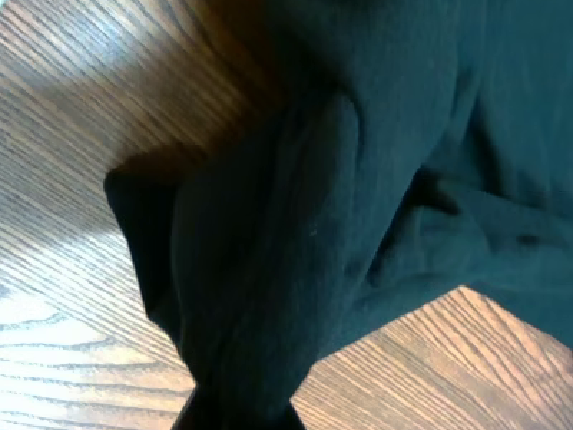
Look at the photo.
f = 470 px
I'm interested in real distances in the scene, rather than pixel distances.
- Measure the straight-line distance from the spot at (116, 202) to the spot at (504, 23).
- Roughly 21.1 cm.
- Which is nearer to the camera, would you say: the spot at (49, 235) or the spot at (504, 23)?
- The spot at (49, 235).
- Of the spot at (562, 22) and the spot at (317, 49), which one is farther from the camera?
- The spot at (562, 22).
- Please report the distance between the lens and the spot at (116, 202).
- Roughly 20.4 cm.
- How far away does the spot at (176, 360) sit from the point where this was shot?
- Roughly 26.3 cm.
